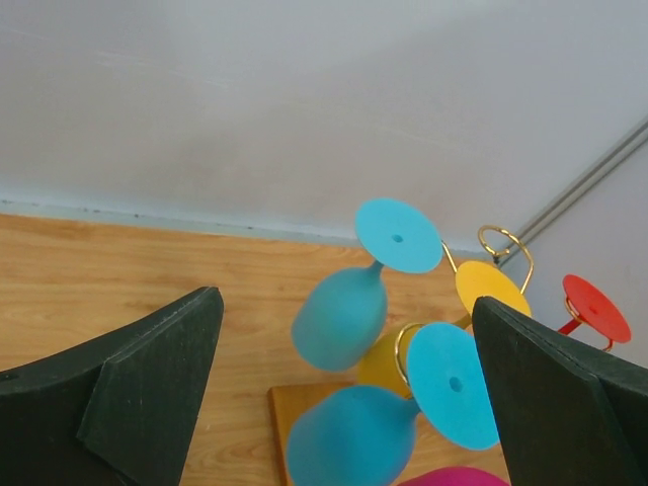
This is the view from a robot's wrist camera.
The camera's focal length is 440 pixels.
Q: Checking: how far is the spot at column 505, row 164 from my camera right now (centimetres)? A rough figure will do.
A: 78 centimetres
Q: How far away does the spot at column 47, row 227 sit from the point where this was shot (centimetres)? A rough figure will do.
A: 58 centimetres
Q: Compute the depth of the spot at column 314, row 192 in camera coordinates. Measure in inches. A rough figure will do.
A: 29 inches
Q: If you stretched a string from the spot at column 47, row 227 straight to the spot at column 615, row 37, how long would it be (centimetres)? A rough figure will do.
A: 83 centimetres
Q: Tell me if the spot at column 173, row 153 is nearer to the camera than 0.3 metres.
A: Nope
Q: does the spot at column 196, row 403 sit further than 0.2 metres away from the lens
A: Nope
